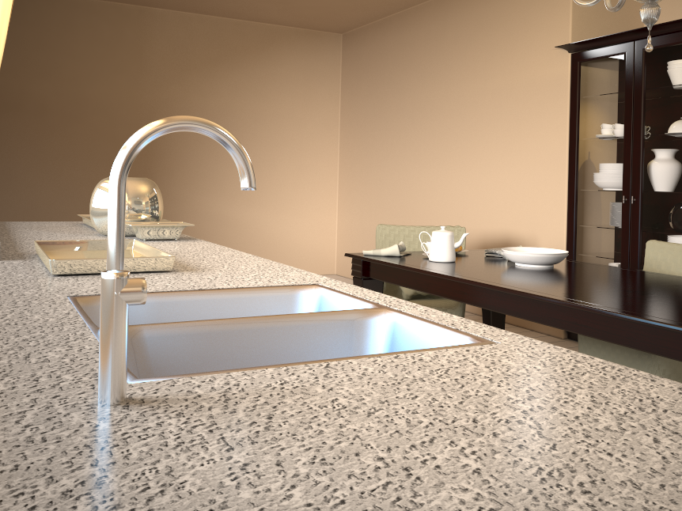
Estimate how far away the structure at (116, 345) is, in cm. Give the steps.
Edges: (124, 271), (117, 403)
Physical size ≈ 11.6 cm
Size in pixels = sqrt((124 - 117)^2 + (403 - 271)^2) = 132 px
Focal length ≈ 700 px
Distance = focal length * physical size / size in pixels = 700 * 11.6 / 132 = 61.5 cm
